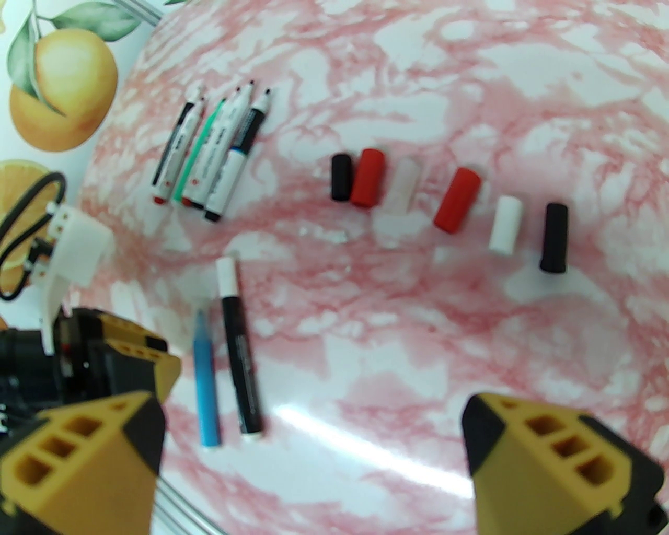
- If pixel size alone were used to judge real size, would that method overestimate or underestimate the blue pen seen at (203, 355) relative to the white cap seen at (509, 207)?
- underestimate
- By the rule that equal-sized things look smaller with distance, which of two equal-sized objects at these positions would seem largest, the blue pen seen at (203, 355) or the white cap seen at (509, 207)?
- the white cap
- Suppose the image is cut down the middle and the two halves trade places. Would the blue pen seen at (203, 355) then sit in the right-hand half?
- yes
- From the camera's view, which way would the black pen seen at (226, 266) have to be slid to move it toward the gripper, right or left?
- right
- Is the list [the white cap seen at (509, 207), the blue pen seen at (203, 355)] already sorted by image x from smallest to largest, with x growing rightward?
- no
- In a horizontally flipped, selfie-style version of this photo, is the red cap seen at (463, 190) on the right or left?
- left
